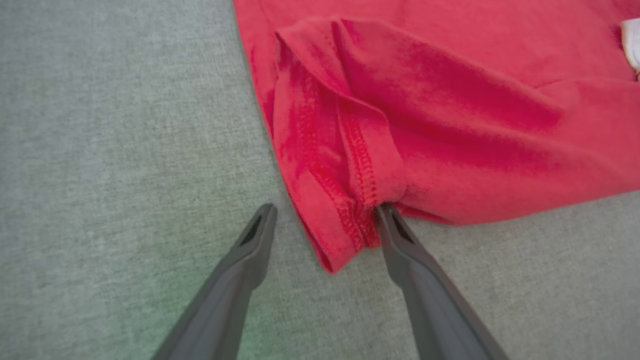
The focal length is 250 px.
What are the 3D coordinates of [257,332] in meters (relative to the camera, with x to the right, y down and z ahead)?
(-0.021, 0.052, 0.086)

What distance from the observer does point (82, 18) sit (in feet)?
0.35

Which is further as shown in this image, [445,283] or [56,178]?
[56,178]

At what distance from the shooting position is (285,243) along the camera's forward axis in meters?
0.09

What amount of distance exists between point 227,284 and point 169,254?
0.109 feet

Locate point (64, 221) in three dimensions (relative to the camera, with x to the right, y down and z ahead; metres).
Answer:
(-0.088, 0.014, 0.084)

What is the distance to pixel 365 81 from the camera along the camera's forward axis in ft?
0.32

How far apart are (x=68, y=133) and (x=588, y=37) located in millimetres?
312

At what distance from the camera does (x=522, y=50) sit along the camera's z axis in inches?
5.71

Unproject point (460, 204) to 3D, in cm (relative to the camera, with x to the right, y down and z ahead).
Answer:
(5.7, 1.0, 10.2)

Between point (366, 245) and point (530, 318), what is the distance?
0.08 m

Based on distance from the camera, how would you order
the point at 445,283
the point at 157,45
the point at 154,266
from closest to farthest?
the point at 445,283 → the point at 154,266 → the point at 157,45

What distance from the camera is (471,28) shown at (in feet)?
0.47

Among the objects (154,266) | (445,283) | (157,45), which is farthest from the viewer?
(157,45)

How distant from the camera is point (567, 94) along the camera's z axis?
13.3 centimetres

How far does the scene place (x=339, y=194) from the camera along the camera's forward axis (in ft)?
0.30

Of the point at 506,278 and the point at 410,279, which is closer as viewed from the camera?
the point at 410,279

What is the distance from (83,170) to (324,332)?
10.5 centimetres

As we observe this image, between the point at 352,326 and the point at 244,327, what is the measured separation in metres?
0.04

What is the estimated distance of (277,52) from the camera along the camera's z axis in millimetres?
107

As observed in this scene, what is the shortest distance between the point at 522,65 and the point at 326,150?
13.5 cm

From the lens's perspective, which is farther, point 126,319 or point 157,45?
point 157,45

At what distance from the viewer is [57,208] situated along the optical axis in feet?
0.28
